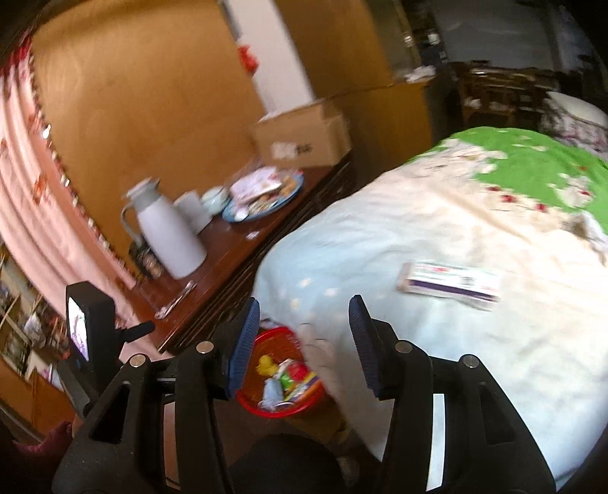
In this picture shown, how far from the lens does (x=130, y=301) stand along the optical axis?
0.651m

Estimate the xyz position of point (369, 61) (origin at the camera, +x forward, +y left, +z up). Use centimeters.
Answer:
(72.8, -26.6, 74.8)

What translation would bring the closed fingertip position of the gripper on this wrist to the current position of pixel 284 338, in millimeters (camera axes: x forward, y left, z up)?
(382, 49, -186)

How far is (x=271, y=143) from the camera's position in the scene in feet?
3.303

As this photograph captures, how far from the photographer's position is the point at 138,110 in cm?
64.4

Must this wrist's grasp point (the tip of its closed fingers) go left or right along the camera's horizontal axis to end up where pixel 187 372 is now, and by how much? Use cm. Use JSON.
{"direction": "left", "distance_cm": 3.9}

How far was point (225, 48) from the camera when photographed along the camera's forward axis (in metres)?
0.846

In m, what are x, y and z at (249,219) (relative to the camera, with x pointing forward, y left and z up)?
(0.748, 0.184, 0.075)

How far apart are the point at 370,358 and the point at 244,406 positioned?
41.2 cm

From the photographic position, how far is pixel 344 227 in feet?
1.242

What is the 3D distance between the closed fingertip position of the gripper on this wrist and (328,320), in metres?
0.150

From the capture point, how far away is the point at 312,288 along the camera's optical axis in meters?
0.310

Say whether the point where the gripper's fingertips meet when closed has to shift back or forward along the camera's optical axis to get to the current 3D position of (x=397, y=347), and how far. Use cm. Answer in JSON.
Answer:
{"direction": "back", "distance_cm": 5.7}

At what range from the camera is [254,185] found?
0.788 m

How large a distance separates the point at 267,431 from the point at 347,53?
1.494 meters

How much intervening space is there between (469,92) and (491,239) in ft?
5.911

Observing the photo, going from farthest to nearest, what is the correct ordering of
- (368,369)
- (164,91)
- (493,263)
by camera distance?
(164,91)
(493,263)
(368,369)

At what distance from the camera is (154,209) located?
53.6 cm

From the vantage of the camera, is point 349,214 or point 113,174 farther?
point 113,174

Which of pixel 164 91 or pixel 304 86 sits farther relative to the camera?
pixel 304 86

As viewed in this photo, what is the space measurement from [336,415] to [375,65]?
1.197 m

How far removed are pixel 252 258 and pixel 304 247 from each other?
1.059 ft

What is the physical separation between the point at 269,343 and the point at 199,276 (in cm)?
28.0

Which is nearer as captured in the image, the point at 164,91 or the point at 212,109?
the point at 164,91

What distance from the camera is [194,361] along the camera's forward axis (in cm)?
6.5

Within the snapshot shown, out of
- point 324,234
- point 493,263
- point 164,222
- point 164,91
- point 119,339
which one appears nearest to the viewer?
point 119,339

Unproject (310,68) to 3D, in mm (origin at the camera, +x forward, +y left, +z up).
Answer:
(892, -23, 827)
